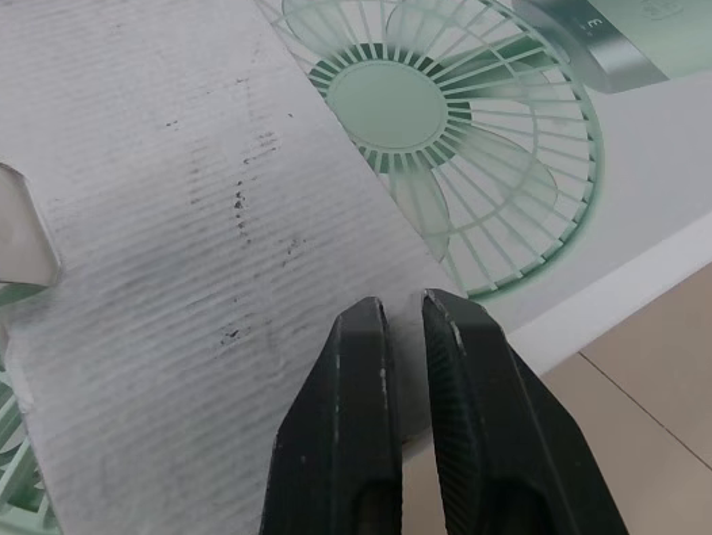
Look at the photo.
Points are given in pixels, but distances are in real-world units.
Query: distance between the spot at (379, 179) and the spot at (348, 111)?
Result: That's roughly 0.021m.
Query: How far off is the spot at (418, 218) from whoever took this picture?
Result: I'd estimate 0.116m.
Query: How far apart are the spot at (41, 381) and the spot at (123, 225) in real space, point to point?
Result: My estimate is 0.033m.
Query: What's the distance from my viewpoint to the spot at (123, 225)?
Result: 0.106m or so.
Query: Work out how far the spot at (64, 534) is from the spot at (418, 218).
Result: That's roughly 0.086m.
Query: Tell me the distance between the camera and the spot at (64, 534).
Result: Close to 0.083m.
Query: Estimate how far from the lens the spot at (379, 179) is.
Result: It's 0.118m away.
